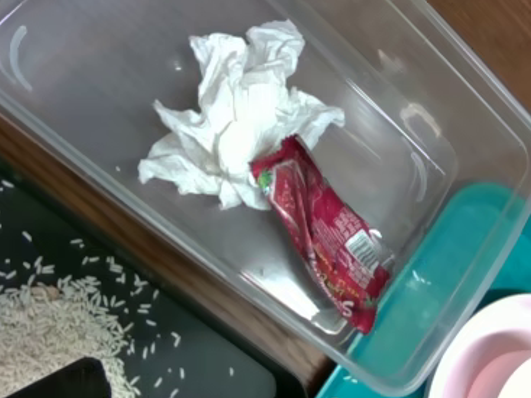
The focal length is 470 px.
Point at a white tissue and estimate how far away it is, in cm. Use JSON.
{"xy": [255, 113], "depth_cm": 27.6}
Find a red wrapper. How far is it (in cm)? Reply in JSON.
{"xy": [339, 248], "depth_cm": 31.9}
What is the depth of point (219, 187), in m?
0.288
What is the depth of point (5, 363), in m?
0.268
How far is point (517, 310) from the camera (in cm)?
37.9
